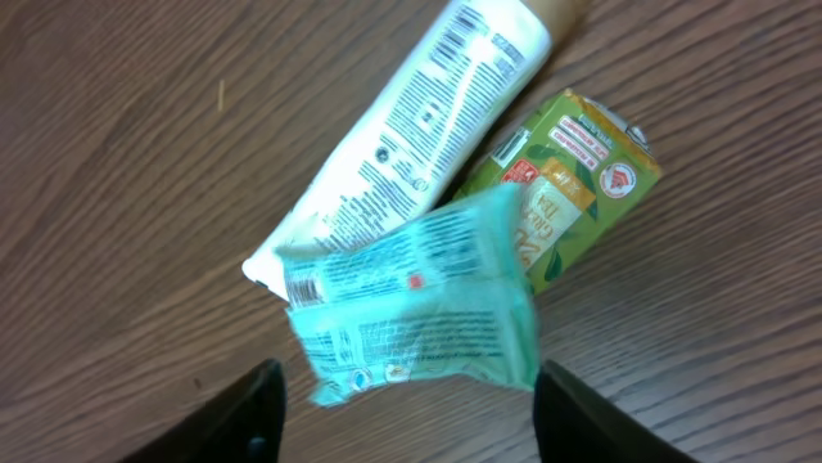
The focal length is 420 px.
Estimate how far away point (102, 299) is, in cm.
29.6
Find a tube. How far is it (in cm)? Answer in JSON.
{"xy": [478, 57], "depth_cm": 17.5}
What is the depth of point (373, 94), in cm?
23.0
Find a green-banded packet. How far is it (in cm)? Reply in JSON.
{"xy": [574, 153], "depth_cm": 17.0}
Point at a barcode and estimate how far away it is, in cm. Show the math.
Position in the image: (511, 145)
Edge pixels: (497, 161), (525, 129)
Size in pixels = √((525 - 497)² + (161 - 129)²) = 43 px
True size ≈ 1.9 cm
Depth = focal length · true size / size in pixels = 420 · 1.9 / 43 = 18.6 cm
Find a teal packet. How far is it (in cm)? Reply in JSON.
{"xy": [412, 308], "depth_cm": 17.7}
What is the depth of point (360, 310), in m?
0.186
